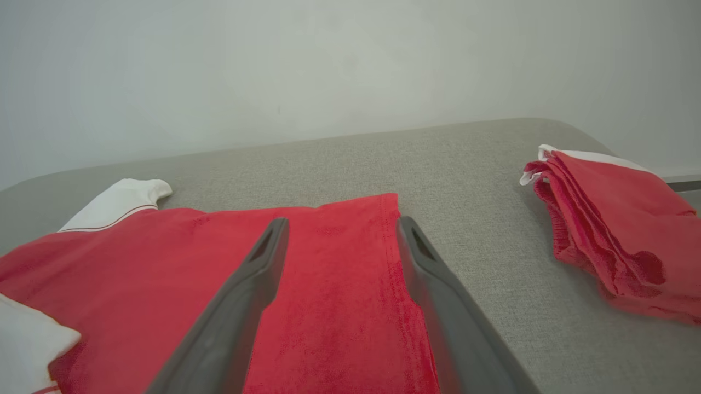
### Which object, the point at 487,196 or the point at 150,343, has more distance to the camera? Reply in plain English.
For the point at 487,196 versus the point at 150,343, the deeper object is the point at 487,196.

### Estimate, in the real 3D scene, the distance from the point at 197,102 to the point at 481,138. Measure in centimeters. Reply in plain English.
Measured in 3D, the distance from the point at 197,102 to the point at 481,138 is 52.2 centimetres.

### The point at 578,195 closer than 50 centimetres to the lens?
yes

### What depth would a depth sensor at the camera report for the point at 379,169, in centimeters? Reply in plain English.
As far as I can tell, the point at 379,169 is 33.1 centimetres from the camera.

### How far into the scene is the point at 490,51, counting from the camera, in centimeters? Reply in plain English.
The camera is separated from the point at 490,51 by 46.4 centimetres.

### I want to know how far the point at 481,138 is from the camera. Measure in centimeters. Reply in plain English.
The camera is separated from the point at 481,138 by 36.9 centimetres.

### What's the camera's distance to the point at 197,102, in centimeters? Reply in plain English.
Seen from the camera, the point at 197,102 lies at a depth of 52.5 centimetres.

